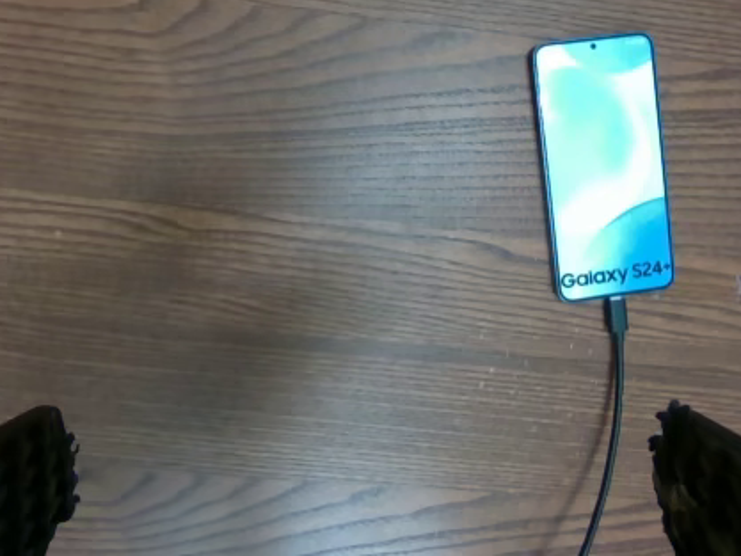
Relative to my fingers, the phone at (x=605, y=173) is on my right.
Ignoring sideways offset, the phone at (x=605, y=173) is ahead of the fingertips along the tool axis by 26.0 cm.
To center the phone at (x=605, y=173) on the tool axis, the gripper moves 15.5 cm right and 4.6 cm down.
